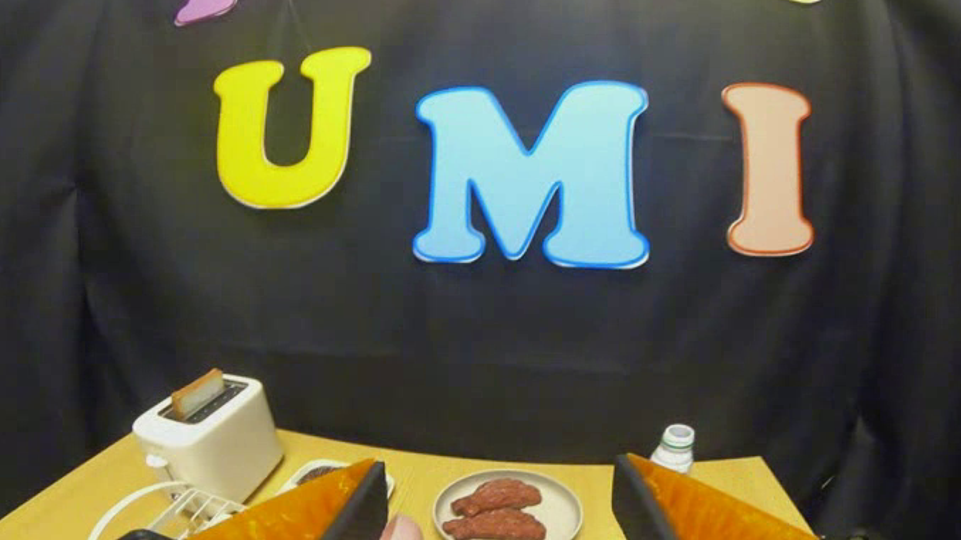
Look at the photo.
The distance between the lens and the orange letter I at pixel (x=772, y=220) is 61.5 cm.
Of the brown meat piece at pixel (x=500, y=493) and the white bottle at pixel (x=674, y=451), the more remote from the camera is the brown meat piece.
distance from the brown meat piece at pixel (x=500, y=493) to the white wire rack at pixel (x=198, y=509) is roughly 42.2 cm
